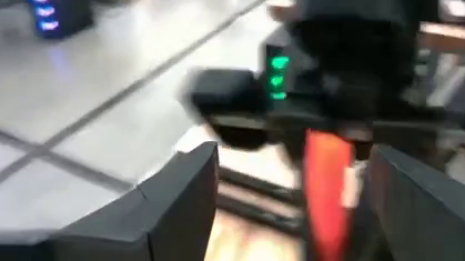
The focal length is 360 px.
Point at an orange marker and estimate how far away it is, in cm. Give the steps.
Position in the image: (327, 197)
Opposite edges: (308, 211), (347, 214)
Span in the image = sqrt((347 - 308)**2 + (214 - 211)**2) = 39 px
Real span ~ 1.6 cm
Distance from the camera = focal length * real span / span in the image = 360 * 1.6 / 39 = 14.8 cm
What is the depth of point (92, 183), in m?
1.733
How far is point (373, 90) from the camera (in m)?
0.167
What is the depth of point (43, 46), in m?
2.978
